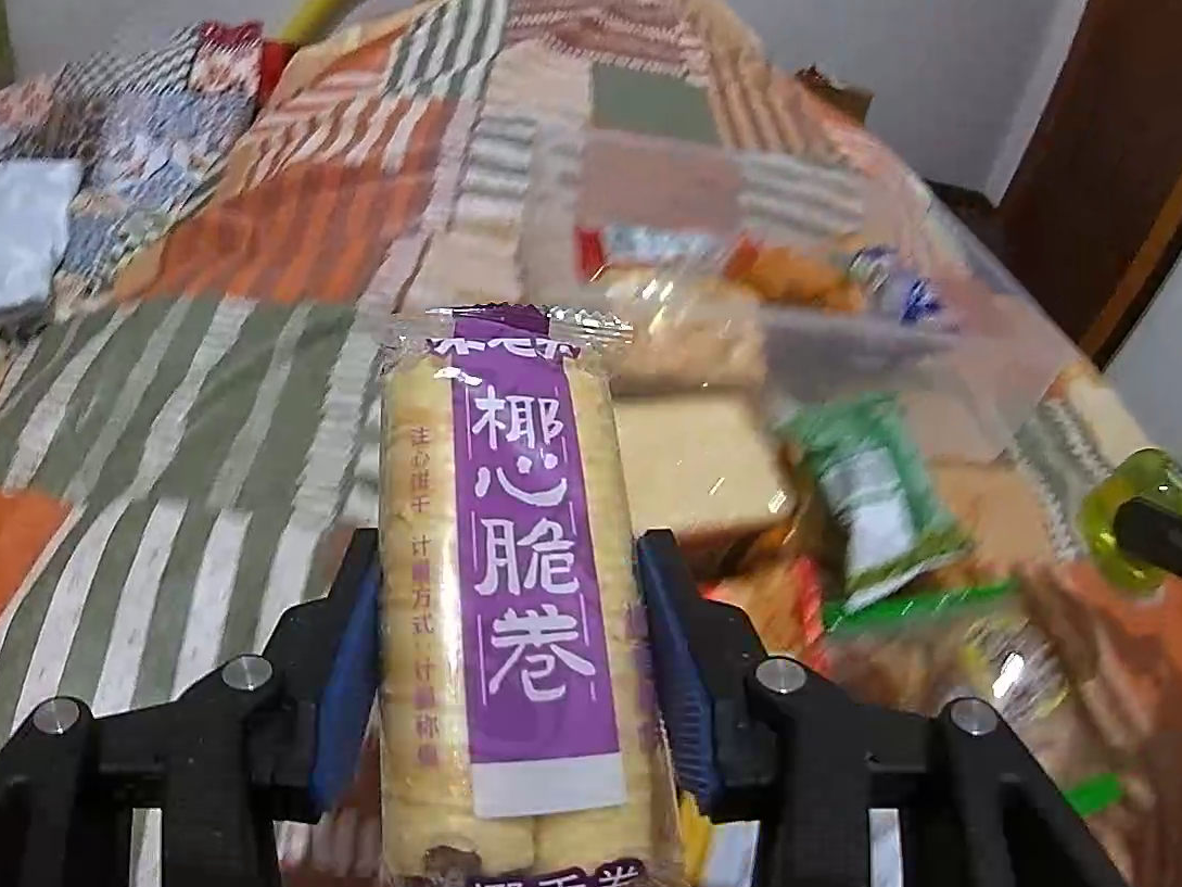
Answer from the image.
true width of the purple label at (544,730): 2.1 centimeters
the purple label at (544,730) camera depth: 8.3 centimeters
